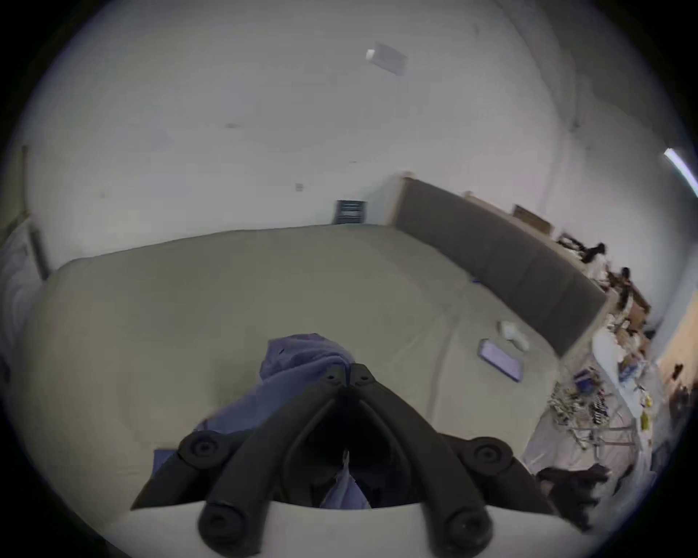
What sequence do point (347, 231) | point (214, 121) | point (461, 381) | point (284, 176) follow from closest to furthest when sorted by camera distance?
point (461, 381) < point (214, 121) < point (284, 176) < point (347, 231)

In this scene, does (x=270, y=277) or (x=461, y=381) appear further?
(x=270, y=277)

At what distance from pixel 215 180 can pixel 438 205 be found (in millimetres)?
1019

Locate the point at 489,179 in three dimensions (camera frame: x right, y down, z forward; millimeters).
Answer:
(1340, -965, 1525)

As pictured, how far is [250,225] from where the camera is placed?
2.888 ft

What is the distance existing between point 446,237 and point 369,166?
0.55 meters

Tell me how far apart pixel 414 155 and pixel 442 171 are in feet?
1.06

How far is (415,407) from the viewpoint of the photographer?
0.34 metres

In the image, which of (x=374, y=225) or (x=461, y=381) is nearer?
(x=461, y=381)

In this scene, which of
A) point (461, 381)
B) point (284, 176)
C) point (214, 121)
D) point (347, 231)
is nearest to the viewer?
point (461, 381)

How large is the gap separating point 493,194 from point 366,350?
2.19m

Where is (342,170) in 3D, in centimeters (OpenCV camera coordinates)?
(-3.5, -55.3, 94.8)

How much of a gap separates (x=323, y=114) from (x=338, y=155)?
0.22 meters

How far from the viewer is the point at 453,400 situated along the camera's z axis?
1.183 ft

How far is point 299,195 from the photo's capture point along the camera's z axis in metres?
0.92

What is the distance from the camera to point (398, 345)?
0.47 m

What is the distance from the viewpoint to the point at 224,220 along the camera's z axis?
0.80 meters

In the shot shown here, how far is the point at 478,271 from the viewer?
0.74 m

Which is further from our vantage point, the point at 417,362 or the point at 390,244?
the point at 390,244

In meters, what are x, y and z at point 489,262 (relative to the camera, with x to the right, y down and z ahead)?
(0.558, -0.071, 0.697)

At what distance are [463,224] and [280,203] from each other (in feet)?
2.75

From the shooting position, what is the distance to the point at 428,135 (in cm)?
101.7

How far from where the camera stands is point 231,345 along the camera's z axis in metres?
0.37
